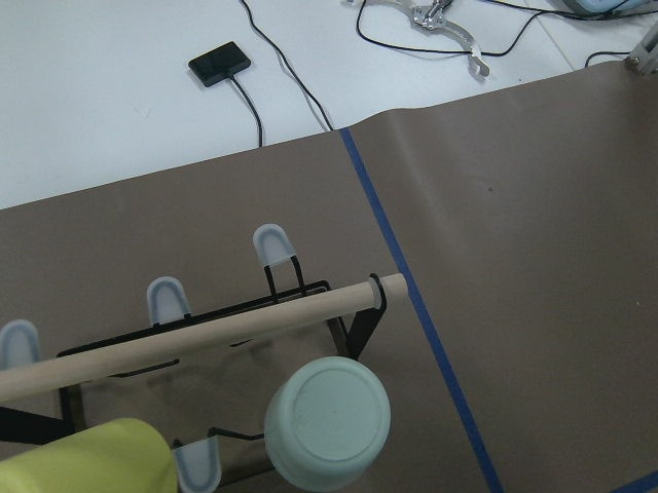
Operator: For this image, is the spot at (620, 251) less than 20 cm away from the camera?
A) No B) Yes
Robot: A
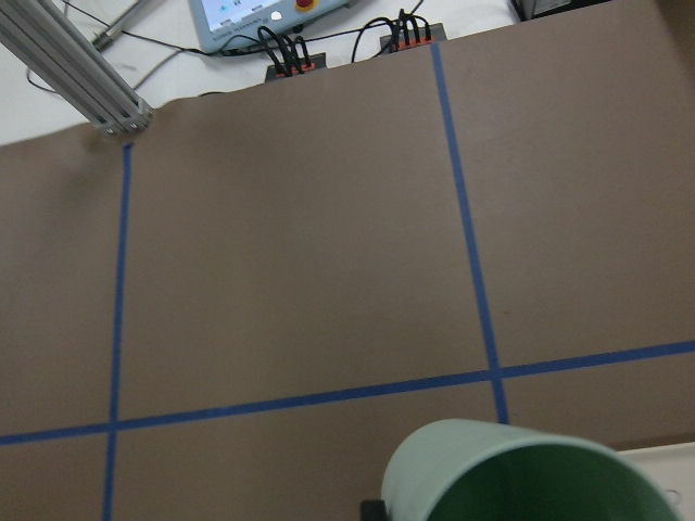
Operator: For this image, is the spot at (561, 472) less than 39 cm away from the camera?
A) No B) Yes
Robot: B
